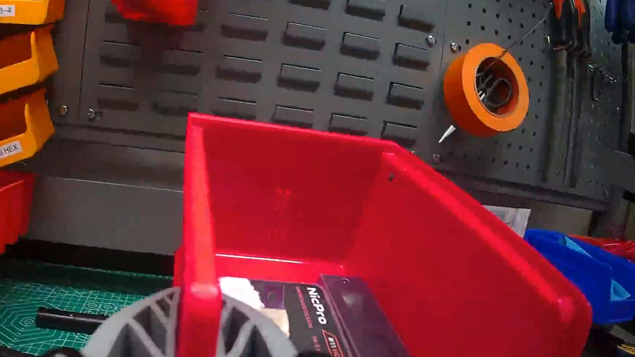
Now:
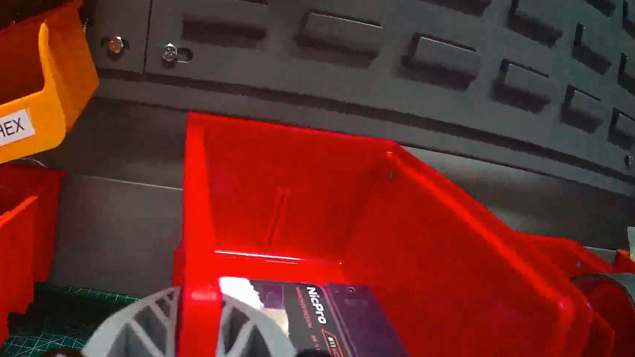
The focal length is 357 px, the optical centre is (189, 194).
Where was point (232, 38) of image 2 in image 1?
[122, 106]
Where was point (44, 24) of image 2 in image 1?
[27, 101]
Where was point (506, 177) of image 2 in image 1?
hidden
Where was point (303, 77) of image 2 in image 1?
[160, 124]
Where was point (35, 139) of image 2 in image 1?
[22, 154]
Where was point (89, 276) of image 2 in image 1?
[48, 233]
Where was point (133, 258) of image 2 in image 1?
[72, 221]
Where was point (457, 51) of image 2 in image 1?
[242, 105]
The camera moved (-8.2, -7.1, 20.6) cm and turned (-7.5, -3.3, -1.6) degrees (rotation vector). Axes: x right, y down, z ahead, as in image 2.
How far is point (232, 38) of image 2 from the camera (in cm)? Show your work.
Match in image 1: (122, 106)
Lens distortion: small
Without the rotation = (122, 106) rotated by (7.5, 3.3, 1.6) degrees = (144, 54)
Parallax in x = 144 - 232 = -88 px
Pixels from centre = 144 - 189 = -45 px
Depth = (focal length * move right - pixels from centre * move ahead) / parallax = (357 * (-8.2) - (-45) * 20.6) / (-88) = (-2927.4 - (-927)) / (-88) = -2000.4 / (-88) = 22.7 cm
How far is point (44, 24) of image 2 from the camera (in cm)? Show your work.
Match in image 1: (27, 101)
Lens distortion: too large to triangulate
Estimated depth ~ 14.9 cm
